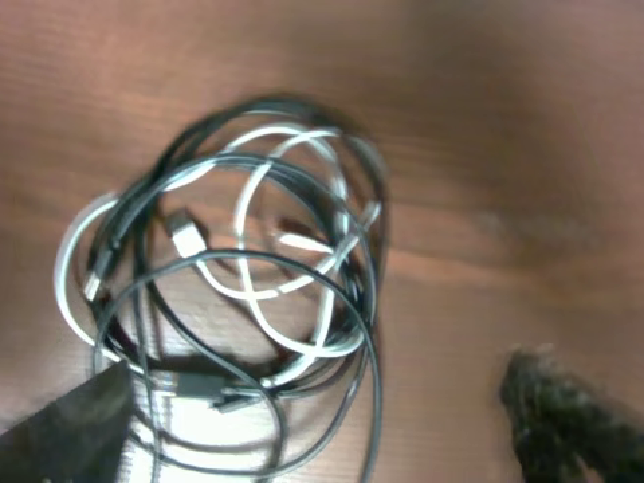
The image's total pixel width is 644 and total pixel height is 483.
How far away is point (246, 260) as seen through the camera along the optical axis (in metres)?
0.246

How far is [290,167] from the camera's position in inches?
9.68

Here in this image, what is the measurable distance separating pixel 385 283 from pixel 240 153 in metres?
0.112

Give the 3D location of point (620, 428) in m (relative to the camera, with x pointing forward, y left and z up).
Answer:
(0.063, -0.043, -0.027)

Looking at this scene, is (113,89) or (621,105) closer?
(113,89)

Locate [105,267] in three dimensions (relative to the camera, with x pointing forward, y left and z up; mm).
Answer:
(235, 119, -14)

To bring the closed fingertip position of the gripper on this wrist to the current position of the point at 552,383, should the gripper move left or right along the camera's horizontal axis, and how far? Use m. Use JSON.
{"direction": "right", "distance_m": 0.044}

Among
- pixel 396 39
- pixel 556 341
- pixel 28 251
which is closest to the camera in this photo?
pixel 28 251

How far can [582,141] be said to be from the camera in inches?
10.79

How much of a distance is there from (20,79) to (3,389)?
0.167 meters

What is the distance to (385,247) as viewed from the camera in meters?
0.258

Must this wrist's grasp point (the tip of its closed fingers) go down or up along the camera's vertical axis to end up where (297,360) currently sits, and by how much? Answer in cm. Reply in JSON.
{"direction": "down", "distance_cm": 3.4}

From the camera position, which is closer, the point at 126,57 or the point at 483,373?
the point at 126,57

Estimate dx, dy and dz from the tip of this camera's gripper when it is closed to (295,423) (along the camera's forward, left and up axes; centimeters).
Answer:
(16.0, 1.3, -7.2)

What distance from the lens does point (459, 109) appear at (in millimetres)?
261

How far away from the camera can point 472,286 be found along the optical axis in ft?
0.876

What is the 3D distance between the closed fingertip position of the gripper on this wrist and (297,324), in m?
0.158

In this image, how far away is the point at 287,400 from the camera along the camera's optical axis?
25.4 centimetres

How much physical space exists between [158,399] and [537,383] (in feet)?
0.709

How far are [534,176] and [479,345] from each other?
10.9 cm

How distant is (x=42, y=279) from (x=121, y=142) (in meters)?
0.086

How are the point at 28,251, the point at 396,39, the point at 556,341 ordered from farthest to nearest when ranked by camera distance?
1. the point at 556,341
2. the point at 396,39
3. the point at 28,251

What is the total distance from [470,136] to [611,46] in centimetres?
11.0

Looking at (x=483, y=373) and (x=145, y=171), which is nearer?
(x=145, y=171)

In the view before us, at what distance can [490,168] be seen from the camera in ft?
0.872

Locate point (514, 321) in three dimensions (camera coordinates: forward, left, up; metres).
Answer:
(0.272, -0.119, -0.049)

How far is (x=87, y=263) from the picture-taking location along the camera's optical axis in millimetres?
234
